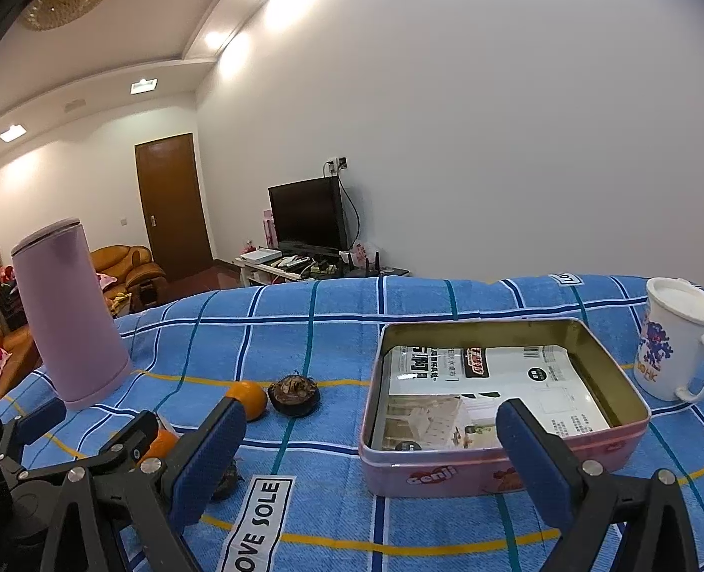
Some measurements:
[INFO] sensor-to-point at 323,84 distance (centimeters): 167.7
[INFO] sensor-to-point at 256,206 distance (centimeters): 277.9
[INFO] sensor-to-point at 258,307 distance (centimeters): 36.4
[INFO] sensor-to-point at 492,520 distance (centimeters): 13.0
[INFO] sensor-to-point at 447,346 distance (centimeters): 28.8
[INFO] sensor-to-point at 177,422 distance (centimeters): 24.2
[INFO] the point at 492,520 distance from the point at 447,346 (centimeters): 17.8
